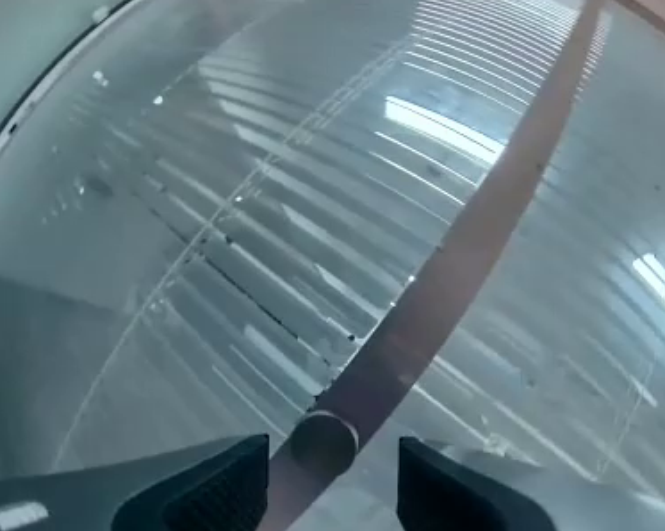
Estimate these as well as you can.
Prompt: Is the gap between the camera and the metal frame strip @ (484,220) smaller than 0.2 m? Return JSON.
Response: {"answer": true}

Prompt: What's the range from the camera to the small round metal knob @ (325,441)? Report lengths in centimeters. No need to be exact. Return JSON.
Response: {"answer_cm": 10}

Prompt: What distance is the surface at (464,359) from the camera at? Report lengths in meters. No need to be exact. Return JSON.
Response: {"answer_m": 0.14}

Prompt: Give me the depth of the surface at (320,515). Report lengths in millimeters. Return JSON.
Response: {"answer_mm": 122}

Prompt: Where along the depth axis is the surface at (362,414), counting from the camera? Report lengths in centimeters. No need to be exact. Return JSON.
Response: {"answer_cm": 12}

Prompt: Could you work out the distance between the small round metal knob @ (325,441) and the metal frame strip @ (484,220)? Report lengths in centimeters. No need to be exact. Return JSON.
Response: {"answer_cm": 14}

